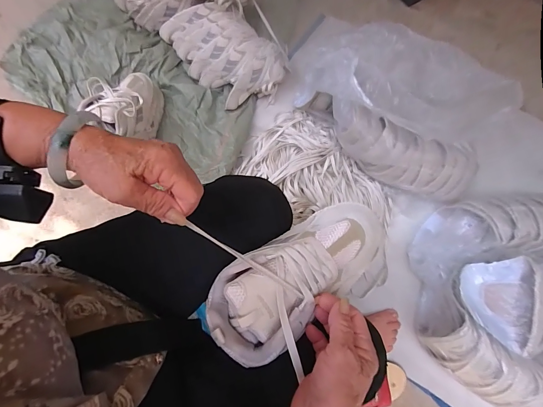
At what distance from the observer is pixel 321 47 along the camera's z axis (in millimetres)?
680

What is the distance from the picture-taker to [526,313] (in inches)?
23.52

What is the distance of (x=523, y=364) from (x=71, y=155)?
2.665 feet

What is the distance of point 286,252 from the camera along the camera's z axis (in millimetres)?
333

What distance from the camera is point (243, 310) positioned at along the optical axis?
12.23 inches

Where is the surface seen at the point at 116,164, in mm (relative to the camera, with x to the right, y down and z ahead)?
(-119, -30, 238)

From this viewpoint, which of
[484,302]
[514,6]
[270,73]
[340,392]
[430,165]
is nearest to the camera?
[340,392]

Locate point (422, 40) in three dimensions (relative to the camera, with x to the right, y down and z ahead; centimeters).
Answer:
(33.5, -36.3, 68.9)

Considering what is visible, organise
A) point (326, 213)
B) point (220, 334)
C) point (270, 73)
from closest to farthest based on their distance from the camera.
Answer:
point (220, 334)
point (326, 213)
point (270, 73)

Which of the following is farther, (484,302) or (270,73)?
(270,73)

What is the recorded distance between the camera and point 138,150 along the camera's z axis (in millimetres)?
245

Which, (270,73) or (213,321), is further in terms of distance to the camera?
(270,73)

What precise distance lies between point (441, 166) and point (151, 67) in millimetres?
801

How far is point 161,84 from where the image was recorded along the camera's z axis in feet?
2.888

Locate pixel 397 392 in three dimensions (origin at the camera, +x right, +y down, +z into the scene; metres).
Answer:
(0.282, 0.424, 0.696)

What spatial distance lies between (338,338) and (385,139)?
52.0 centimetres

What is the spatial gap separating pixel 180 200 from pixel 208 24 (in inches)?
28.58

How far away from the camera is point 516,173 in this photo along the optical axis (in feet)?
2.883

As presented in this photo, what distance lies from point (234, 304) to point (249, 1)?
896 millimetres

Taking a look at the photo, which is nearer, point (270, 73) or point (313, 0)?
point (270, 73)

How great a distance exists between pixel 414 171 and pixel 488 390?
0.460 meters

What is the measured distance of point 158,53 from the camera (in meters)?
0.891

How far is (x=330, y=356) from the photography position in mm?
262
